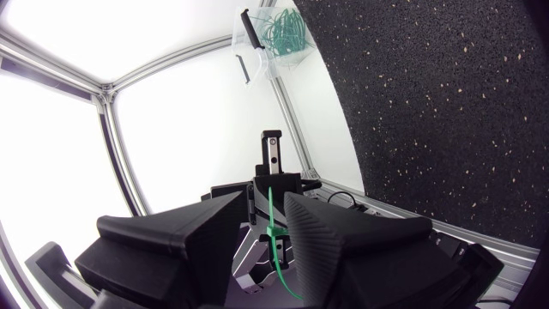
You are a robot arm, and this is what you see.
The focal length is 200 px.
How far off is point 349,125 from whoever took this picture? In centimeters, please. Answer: It's about 45.7 centimeters away.
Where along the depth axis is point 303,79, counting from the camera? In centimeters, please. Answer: Roughly 62.1 centimeters from the viewpoint.
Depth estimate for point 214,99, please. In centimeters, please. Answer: 77.7 centimeters from the camera.
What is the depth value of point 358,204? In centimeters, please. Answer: Depth: 47.7 centimeters.
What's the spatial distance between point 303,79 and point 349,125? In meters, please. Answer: Best guess: 0.252 meters.
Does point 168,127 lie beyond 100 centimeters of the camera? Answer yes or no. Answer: No
